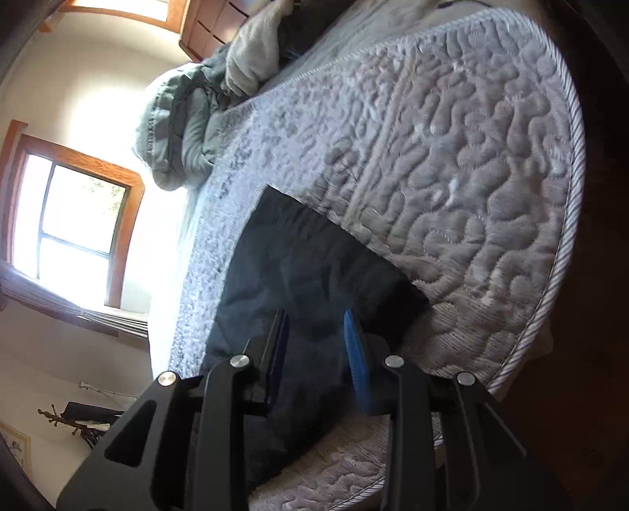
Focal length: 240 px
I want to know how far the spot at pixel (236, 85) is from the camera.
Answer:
58.4 cm
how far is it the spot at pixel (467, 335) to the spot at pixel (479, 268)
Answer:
3.9 cm
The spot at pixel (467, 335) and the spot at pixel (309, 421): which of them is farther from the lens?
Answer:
The spot at pixel (309, 421)
